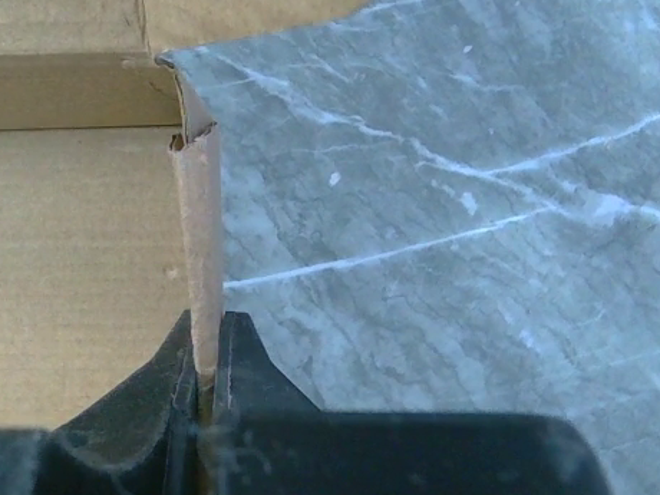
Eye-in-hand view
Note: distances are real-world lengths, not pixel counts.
the point at (375, 121) / the point at (299, 304) distance ... 8 centimetres
the point at (543, 35) / the point at (593, 112) distance ... 4 centimetres
the point at (395, 55) / the point at (296, 379) distance ... 14 centimetres
the point at (375, 121) depth from viewpoint ... 26 centimetres
the point at (543, 35) z-depth ... 27 centimetres
